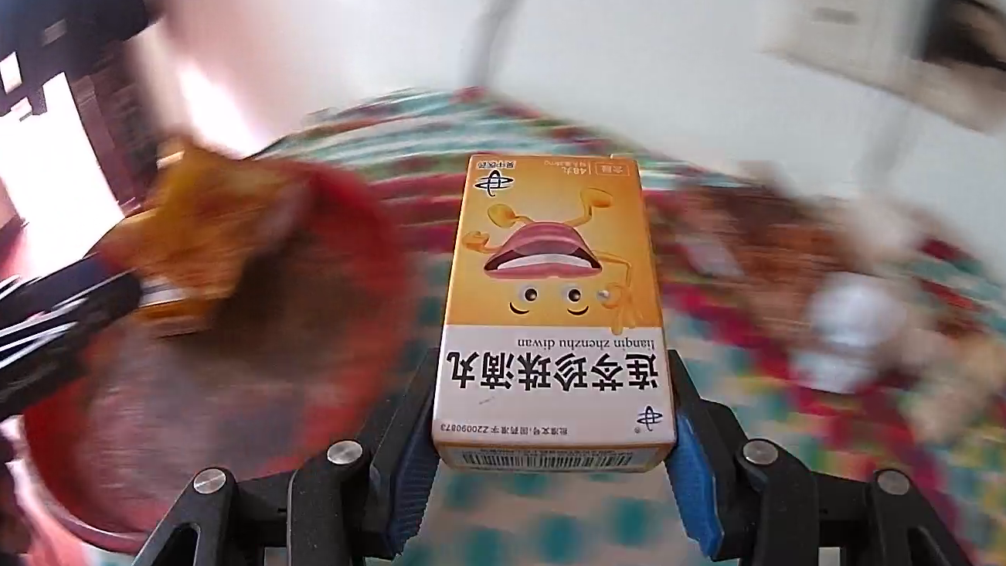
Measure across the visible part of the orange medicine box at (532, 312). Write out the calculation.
Real size ≈ 4.9 cm
Endpoints: (446, 311), (660, 314)
Size in the image = √((660 - 446)² + (314 - 311)²) = 214 px
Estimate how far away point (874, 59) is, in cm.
26.3
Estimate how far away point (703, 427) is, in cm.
8.5
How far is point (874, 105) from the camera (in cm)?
28.6
